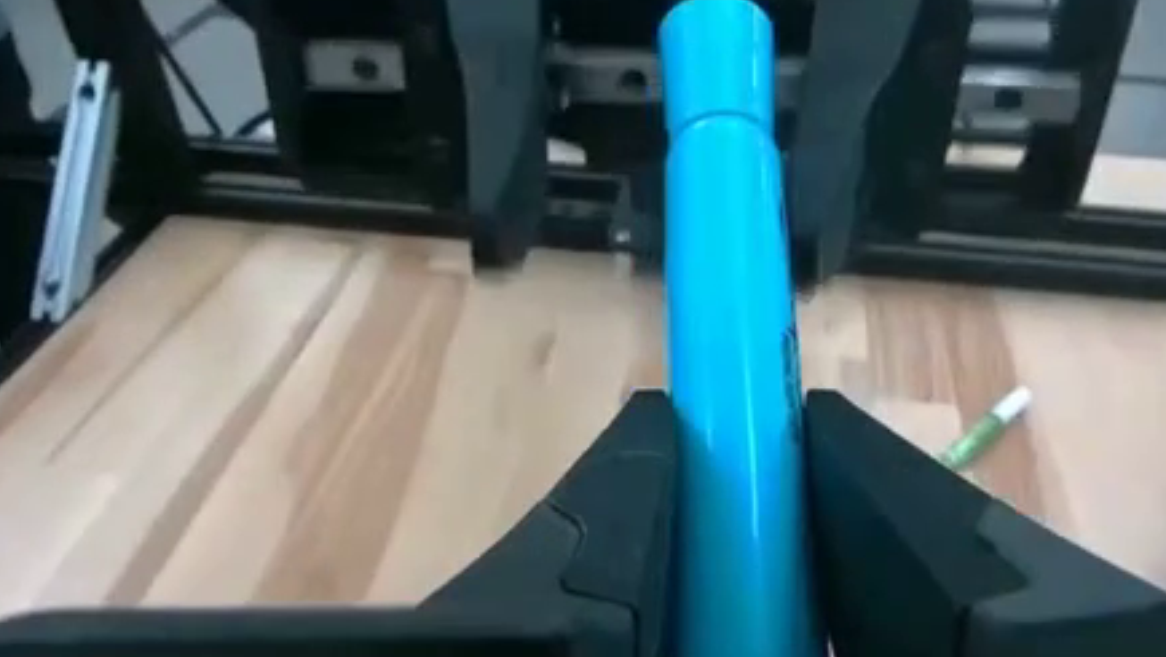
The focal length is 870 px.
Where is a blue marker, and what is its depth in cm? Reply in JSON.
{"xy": [749, 639], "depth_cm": 8.4}
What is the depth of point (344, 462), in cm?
41.3
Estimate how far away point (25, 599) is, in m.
0.351
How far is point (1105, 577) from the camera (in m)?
0.062
